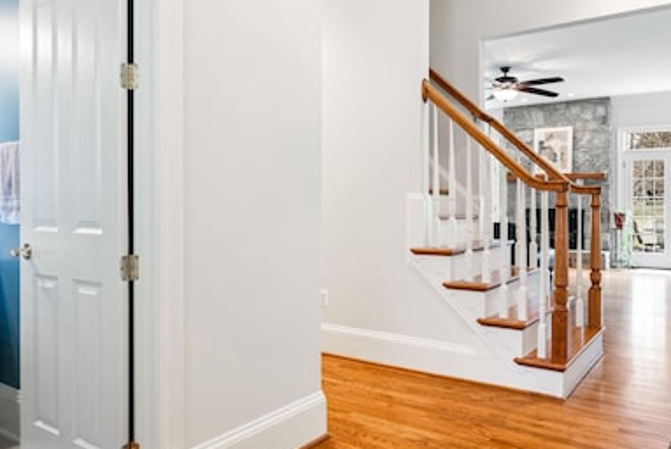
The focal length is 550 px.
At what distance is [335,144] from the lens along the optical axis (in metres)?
3.91

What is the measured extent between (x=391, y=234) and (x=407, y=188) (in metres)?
0.32

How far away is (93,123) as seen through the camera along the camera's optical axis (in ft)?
6.59

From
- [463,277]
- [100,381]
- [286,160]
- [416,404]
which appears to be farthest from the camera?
[463,277]

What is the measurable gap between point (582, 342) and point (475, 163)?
182 centimetres

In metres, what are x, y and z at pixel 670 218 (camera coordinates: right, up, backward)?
(5.66, 0.11, -9.16)

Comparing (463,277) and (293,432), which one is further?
(463,277)

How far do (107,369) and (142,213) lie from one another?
57cm

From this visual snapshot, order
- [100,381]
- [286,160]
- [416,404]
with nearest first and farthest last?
[100,381] → [286,160] → [416,404]

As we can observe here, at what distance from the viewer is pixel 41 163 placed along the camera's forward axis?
2.24 metres

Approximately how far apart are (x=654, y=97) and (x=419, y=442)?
884 cm

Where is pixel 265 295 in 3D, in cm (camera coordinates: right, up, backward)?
(-29, -29, -230)

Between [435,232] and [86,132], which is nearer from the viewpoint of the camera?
[86,132]

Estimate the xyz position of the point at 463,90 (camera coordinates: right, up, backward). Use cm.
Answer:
(105, 110, -444)

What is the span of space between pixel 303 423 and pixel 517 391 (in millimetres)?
1375

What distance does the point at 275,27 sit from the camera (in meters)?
2.32

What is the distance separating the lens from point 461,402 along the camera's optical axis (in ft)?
9.98

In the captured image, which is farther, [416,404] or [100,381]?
[416,404]

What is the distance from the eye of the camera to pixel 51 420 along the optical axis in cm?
222

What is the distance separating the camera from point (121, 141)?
191 centimetres

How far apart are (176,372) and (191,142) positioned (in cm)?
79

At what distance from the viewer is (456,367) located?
3.42 meters

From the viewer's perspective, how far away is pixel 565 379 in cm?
308
